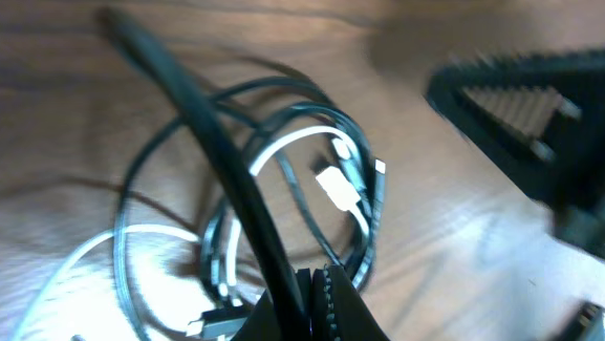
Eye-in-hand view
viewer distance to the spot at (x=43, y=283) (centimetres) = 14.0
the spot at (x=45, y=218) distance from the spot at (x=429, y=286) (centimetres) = 25.9
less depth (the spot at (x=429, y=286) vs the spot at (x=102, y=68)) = spot at (x=102, y=68)
